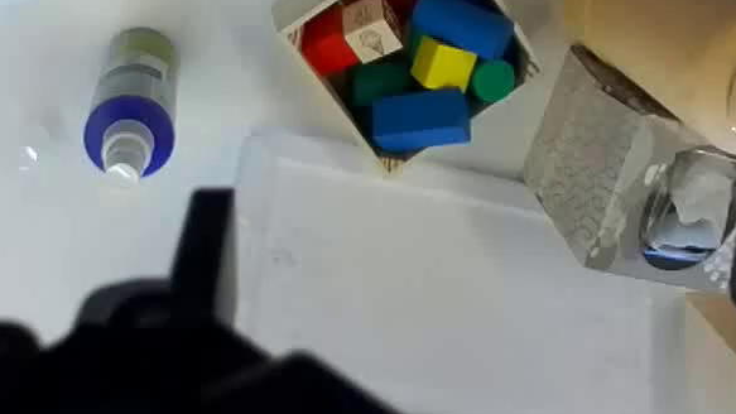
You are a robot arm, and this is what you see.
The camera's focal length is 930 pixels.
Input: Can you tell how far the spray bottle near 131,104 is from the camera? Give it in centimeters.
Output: 50.3 cm.
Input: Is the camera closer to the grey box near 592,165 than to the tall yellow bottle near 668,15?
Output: No.
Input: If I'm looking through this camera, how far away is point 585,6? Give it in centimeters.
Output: 63.3 cm.
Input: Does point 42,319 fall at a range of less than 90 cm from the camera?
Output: Yes.
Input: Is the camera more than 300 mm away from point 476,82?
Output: Yes.
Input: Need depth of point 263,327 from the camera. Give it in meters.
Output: 0.624 m.
